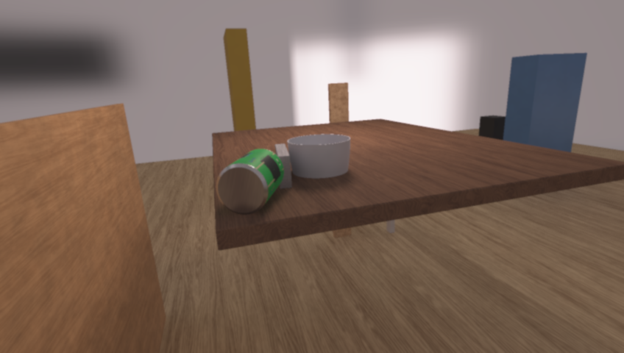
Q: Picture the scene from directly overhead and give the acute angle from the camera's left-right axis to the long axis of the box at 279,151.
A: 82 deg.
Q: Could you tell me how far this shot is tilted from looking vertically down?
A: 74 deg.
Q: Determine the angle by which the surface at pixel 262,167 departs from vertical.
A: 46 deg.
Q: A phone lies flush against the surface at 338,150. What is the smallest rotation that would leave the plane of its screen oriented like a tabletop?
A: 87 deg.
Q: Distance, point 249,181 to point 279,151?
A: 0.167 m.
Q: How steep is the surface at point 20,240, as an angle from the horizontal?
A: 90 deg.
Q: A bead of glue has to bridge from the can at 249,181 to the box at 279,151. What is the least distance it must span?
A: 0.010 m.
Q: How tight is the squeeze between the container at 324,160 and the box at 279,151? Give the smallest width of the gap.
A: 0.005 m.
